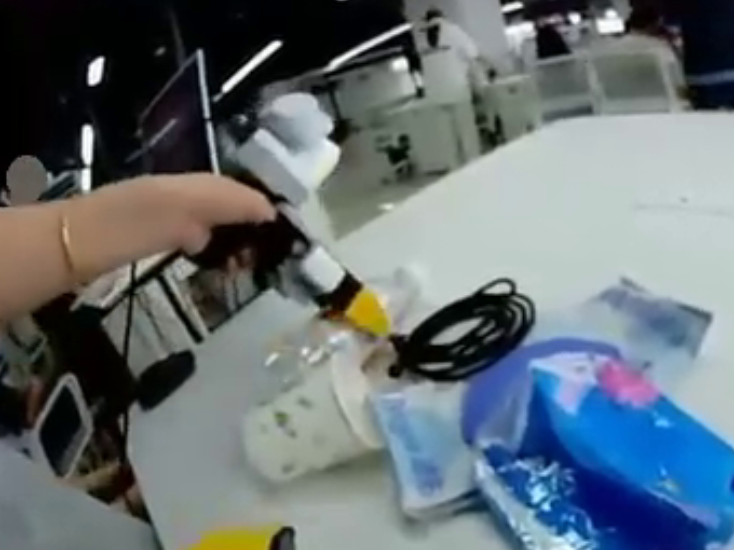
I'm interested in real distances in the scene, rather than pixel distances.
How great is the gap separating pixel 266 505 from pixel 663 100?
2528 mm

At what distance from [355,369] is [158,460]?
0.862ft

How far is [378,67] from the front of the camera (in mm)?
5044

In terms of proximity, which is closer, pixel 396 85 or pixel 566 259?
pixel 566 259

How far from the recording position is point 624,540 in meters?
0.146

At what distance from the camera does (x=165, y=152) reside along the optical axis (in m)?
0.779

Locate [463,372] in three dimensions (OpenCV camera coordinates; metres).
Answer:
(0.066, 0.067, 0.305)

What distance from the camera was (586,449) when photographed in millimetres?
172

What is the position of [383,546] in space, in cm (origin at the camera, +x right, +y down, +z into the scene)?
(0.0, 14.5, 21.8)

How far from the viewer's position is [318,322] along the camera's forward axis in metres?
0.379

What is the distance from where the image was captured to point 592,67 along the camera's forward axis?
2.167 meters

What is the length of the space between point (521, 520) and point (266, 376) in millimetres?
323

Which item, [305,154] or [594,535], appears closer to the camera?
[594,535]

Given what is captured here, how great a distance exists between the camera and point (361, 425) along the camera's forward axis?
0.869 feet

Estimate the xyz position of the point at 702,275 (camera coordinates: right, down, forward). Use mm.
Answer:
(264, -7, 293)

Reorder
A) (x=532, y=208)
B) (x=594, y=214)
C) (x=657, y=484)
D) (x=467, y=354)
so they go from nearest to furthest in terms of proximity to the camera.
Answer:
1. (x=657, y=484)
2. (x=467, y=354)
3. (x=594, y=214)
4. (x=532, y=208)

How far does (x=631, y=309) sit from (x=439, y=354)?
0.141 meters

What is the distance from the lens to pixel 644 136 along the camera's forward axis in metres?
0.711

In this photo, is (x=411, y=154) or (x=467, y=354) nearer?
(x=467, y=354)

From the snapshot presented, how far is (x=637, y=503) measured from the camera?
5.57 inches

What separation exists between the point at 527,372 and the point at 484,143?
3729 millimetres

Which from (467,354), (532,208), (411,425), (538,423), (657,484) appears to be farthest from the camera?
(532,208)

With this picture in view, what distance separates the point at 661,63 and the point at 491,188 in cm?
192.3
